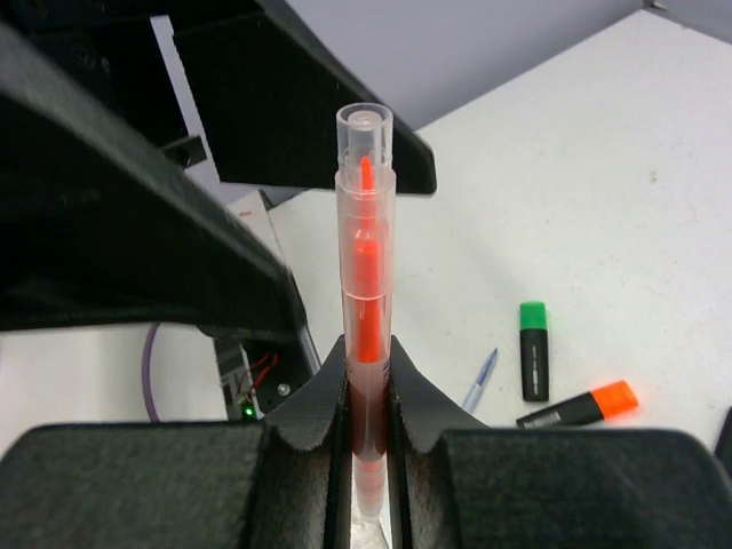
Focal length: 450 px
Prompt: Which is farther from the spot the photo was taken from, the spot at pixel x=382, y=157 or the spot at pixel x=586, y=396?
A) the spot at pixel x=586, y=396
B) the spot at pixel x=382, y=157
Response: A

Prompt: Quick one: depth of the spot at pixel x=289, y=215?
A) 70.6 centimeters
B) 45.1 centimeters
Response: A

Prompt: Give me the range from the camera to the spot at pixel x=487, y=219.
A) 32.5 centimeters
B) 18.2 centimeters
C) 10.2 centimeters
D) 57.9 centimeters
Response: D

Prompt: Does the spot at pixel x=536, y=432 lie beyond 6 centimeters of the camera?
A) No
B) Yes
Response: A

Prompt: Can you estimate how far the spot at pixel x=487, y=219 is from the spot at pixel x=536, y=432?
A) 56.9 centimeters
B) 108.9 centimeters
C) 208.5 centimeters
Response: A

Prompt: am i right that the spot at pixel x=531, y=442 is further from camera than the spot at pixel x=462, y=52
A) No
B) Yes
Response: A

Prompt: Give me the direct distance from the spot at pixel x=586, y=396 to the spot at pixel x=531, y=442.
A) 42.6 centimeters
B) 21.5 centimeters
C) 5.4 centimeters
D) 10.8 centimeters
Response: A

